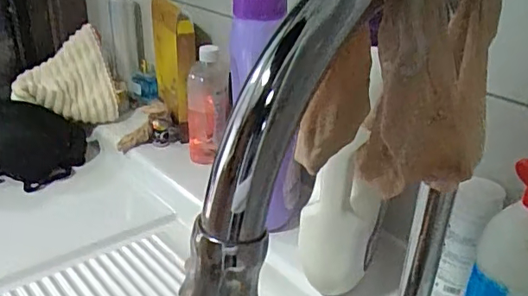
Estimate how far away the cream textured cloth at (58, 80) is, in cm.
96.0
